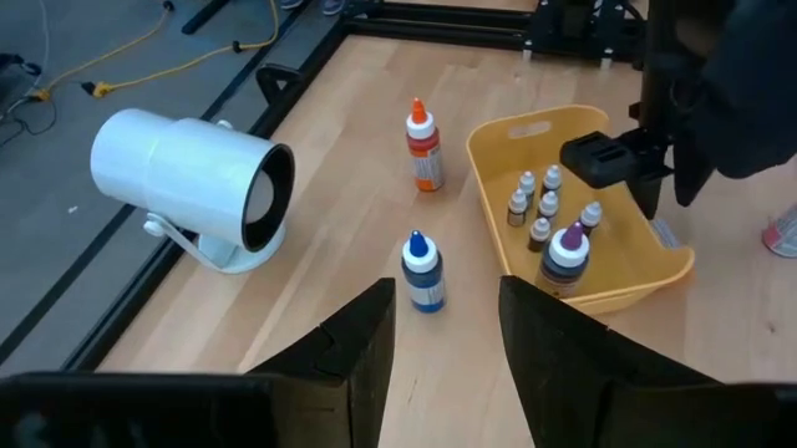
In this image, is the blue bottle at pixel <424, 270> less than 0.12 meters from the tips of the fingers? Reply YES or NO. NO
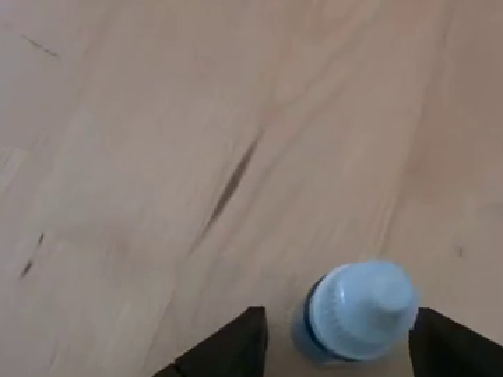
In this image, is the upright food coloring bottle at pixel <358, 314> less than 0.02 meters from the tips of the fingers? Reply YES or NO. NO
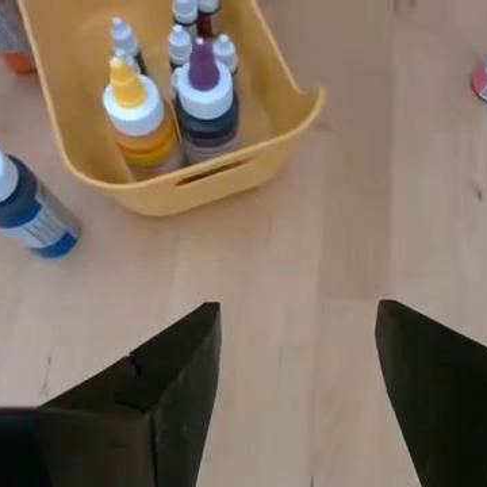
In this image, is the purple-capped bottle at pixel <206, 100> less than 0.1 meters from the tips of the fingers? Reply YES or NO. NO
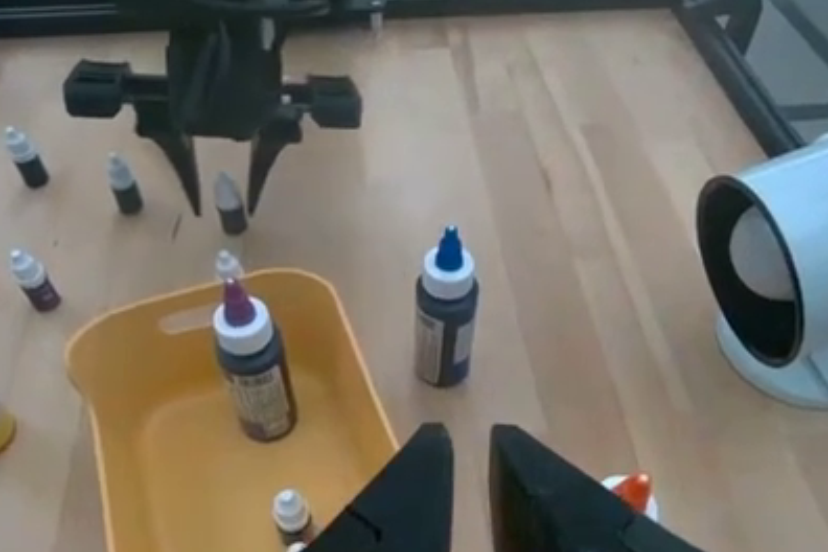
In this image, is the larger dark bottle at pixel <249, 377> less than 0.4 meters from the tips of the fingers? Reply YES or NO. YES
